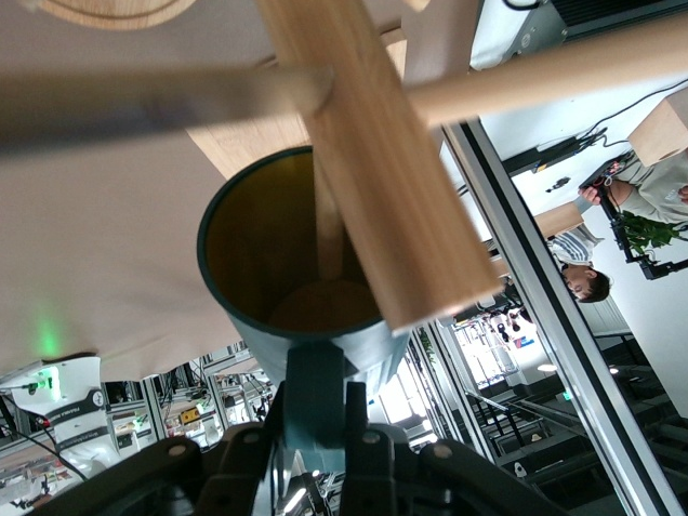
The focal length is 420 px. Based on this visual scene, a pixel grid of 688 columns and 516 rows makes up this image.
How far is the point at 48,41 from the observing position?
30.1cm

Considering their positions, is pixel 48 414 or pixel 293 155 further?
pixel 48 414

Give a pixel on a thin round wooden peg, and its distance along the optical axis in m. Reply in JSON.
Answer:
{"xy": [328, 229], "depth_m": 0.154}

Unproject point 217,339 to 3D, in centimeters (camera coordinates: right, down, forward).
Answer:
(-45.6, 29.4, 151.8)

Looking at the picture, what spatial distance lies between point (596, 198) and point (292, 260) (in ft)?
4.948

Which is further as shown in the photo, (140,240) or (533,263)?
(140,240)

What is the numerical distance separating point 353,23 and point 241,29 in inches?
12.21

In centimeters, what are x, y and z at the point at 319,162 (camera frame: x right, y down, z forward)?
(-0.5, -2.1, 9.5)

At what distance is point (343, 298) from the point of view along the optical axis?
20.7cm

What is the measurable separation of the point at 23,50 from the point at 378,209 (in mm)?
350

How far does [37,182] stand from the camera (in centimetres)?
42.8

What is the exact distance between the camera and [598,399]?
17.31 inches

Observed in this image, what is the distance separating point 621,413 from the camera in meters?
0.433

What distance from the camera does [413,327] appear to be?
7.8cm

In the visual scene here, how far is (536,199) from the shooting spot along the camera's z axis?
1.383 metres

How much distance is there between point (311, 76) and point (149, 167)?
451 mm

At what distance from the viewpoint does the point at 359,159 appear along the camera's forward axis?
83mm

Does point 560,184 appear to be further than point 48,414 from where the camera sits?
Yes
